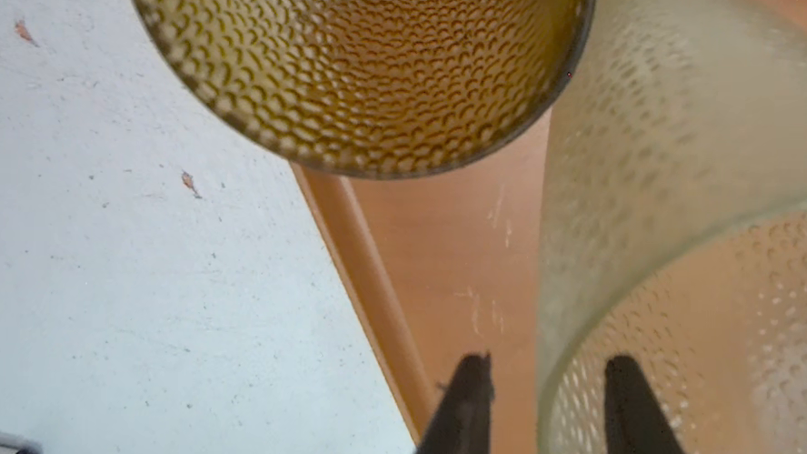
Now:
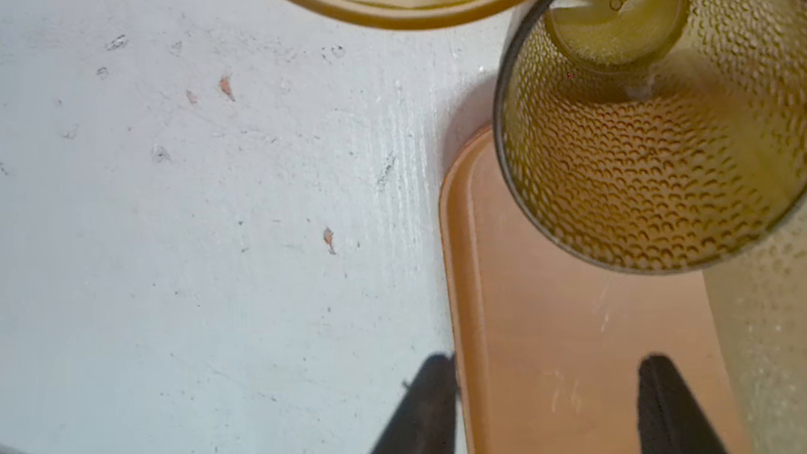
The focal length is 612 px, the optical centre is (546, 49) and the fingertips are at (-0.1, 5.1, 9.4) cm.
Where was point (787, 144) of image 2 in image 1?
out of view
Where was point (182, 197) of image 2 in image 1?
[21, 158]
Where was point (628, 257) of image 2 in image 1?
[389, 159]
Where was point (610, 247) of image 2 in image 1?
[366, 151]
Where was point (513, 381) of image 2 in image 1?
[424, 306]
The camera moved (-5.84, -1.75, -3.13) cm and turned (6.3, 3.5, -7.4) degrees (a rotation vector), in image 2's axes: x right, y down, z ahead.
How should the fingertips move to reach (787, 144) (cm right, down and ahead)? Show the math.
Match in image 1: out of view, so can't triangulate
Estimated depth ≈ 14.1 cm
Right of the camera ≈ 5.6 cm
Down from the camera ≈ 2.0 cm
From the fingertips = (right, down, depth) − fingertips = (5.6, 2.0, 14.1) − (-0.1, 5.1, 9.4) = (5.7, -3.1, 4.7) cm
If I closed now, would that point be between the fingertips? no
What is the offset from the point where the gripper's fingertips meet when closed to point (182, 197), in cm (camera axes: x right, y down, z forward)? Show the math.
Match in image 1: (21, 158)
Lens distortion: small
Without the rotation = (21, 158) rotated by (-6.3, -3.5, 7.4) degrees = (-75, 160)
Disparity in x = -75 − 182 = -257 px
Pixels from centre = -75 − 546 = -621 px
Depth = (focal length × move right − pixels from centre × move ahead) ÷ disparity = (612 × (-5.84) − (-621) × (-3.13)) ÷ (-257) = (-3574.08 − 1943.73) ÷ (-257) = -5517.81 ÷ (-257) = 21.5 cm
Right of the camera ≈ -12.9 cm
Down from the camera ≈ 4.9 cm
From the fingertips = (right, down, depth) − fingertips = (-12.9, 4.9, 21.5) − (-0.1, 5.1, 9.4) = (-12.8, -0.2, 12.1) cm
If I closed now, would that point be between the fingertips? no
